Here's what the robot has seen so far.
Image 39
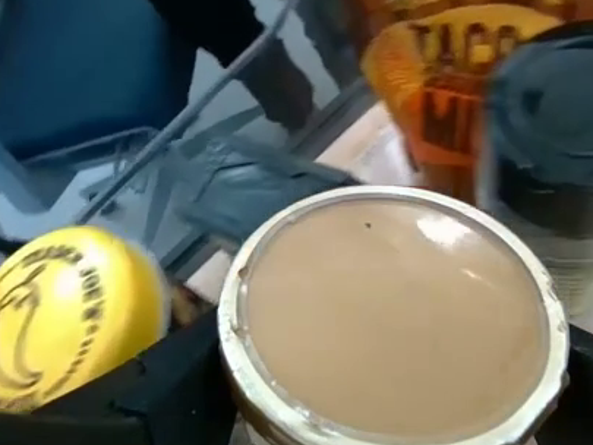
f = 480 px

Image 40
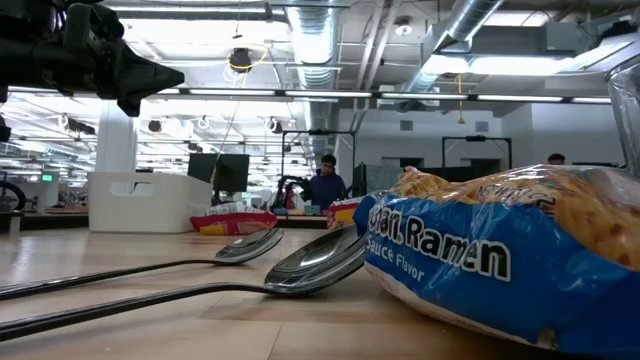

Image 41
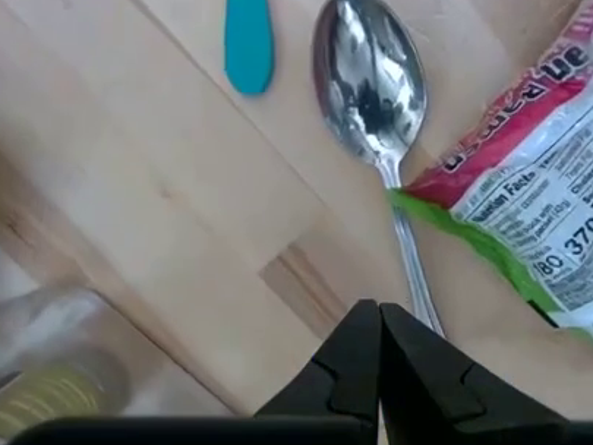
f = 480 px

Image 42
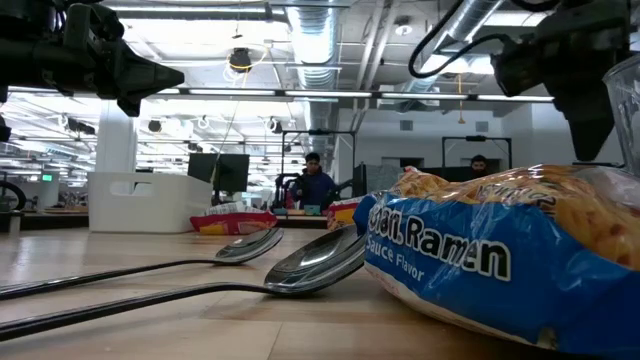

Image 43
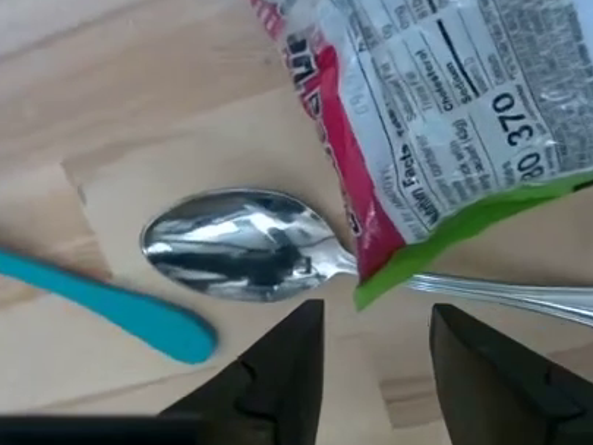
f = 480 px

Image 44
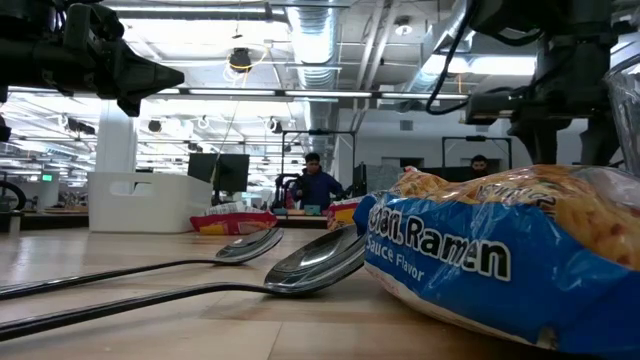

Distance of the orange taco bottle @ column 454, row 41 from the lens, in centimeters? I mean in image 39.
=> 14
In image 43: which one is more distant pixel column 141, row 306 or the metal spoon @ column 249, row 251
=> pixel column 141, row 306
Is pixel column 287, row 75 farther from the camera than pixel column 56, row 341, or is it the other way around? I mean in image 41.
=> pixel column 56, row 341
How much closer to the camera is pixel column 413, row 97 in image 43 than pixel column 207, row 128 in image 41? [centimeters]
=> 9
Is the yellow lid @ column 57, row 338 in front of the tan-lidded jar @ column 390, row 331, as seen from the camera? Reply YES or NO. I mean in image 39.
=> NO.
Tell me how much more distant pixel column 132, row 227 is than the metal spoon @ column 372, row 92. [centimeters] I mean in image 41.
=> 5
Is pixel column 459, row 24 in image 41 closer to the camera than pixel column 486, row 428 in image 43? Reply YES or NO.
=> NO.
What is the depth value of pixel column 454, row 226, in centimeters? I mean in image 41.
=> 16
